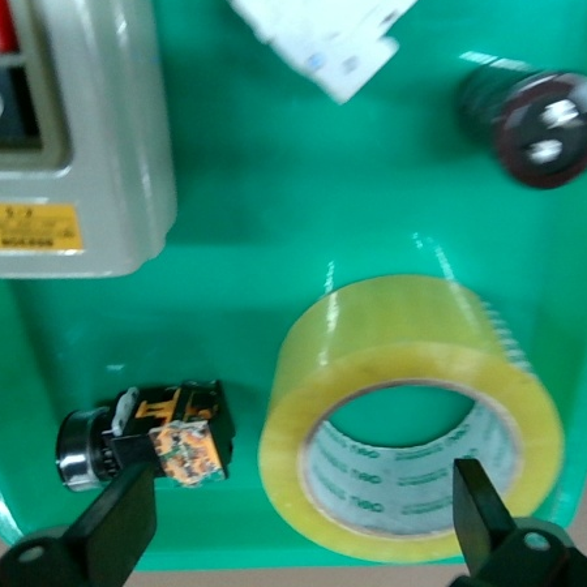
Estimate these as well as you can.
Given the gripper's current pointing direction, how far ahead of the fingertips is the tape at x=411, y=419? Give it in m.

Roughly 0.071 m ahead of the tips.

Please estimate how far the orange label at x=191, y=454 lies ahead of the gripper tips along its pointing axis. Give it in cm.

About 3.9 cm, forward only.

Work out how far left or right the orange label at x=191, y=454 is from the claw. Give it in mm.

Roughly 49 mm to the left.

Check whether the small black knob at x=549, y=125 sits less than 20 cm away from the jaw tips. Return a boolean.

True

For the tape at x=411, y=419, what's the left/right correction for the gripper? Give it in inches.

Just about 1.8 in to the right.

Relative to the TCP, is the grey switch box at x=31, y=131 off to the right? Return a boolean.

False

